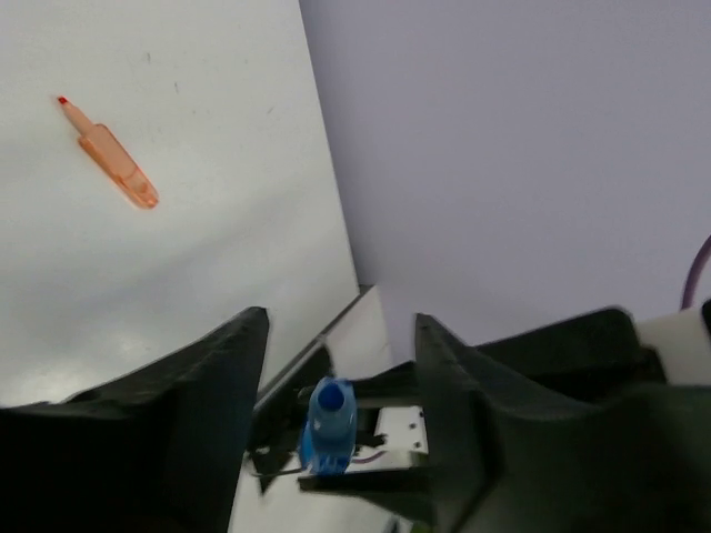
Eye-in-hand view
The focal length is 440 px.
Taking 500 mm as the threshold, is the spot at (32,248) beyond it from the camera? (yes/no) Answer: No.
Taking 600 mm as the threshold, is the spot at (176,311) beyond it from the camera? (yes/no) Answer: No.
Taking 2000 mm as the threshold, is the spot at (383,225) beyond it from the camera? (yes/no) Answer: No.
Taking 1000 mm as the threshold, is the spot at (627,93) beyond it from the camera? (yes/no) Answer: No.
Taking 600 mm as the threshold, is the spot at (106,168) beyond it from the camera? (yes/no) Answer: No.
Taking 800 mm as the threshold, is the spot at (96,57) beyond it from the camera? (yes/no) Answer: No.
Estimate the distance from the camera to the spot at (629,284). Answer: 619 mm.
